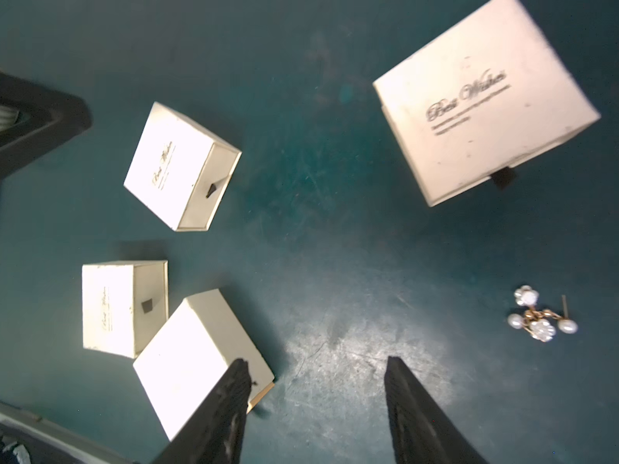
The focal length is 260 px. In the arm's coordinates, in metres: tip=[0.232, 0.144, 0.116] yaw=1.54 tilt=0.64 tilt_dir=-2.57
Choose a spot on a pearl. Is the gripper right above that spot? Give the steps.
Pearl: pixel (566, 324)
Spot straight below the gripper: (363, 310)
Error right in the image: about 0.115 m
Error up in the image: about 0.004 m
Image right, in the arm's axes = (cos(yaw), sin(yaw)) = (cos(1.54), sin(1.54)) = (0.031, 1.000)
Image up, in the arm's axes = (-sin(yaw), cos(yaw)) = (-1.000, 0.031)
Move = error right * image right + error up * image up = 0.115 * (0.031, 1.000) + 0.004 * (-1.000, 0.031) = (0.000, 0.115) m
New position = tip + move = (0.232, 0.144) + (0.000, 0.115) = (0.232, 0.259) m
Length of the move = sqrt(0.000^2 + 0.115^2) = 0.115 m
Lined up (within 0.02 m)? 0.115 >= 0.02, so no
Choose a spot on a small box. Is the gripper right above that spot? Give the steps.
Small box: pixel (202, 339)
Spot straight below the gripper: (363, 310)
Error right in the image: about -0.119 m
Error up in the image: about -0.026 m
Image right, in the arm's axes = (cos(yaw), sin(yaw)) = (cos(1.54), sin(1.54)) = (0.031, 1.000)
Image up, in the arm's axes = (-sin(yaw), cos(yaw)) = (-1.000, 0.031)
Move = error right * image right + error up * image up = -0.119 * (0.031, 1.000) + (-0.026) * (-1.000, 0.031) = (0.022, -0.120) m
New position = tip + move = (0.232, 0.144) + (0.022, -0.120) = (0.254, 0.024) m
Length of the move = sqrt(0.022^2 + (-0.120)^2) = 0.122 m
Lined up (within 0.02 m)? 0.122 >= 0.02, so no
